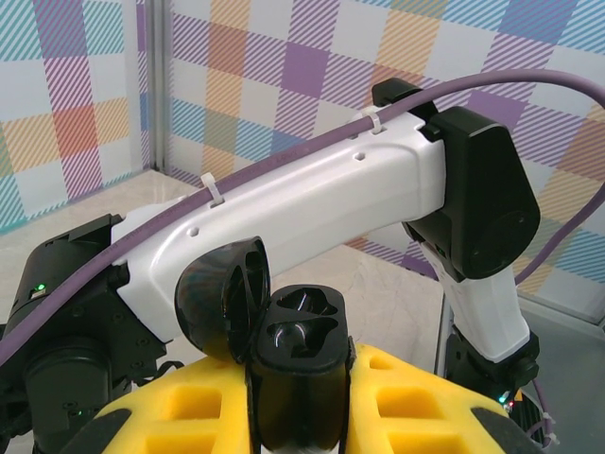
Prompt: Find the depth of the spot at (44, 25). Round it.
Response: Close to 23 inches.

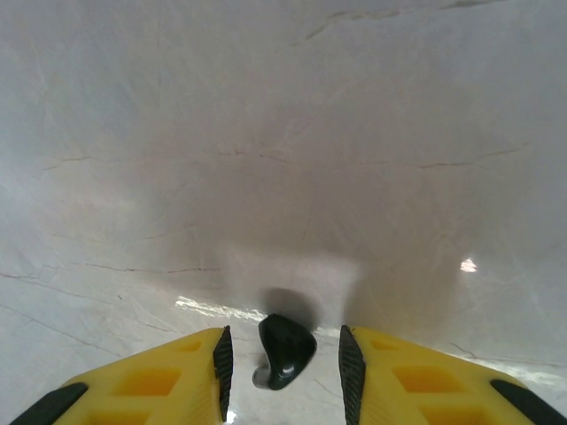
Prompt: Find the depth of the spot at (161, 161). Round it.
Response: Close to 3 inches.

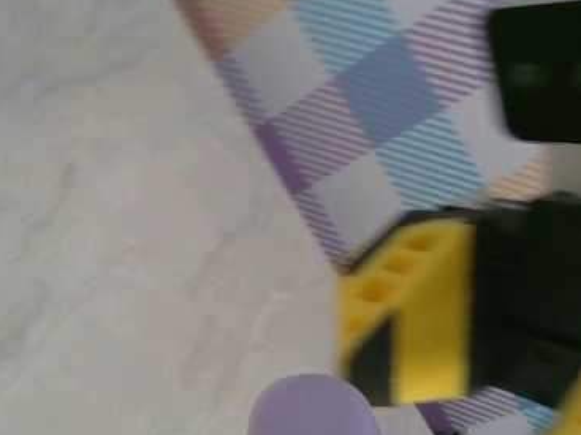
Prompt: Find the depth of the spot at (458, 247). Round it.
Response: Close to 7 inches.

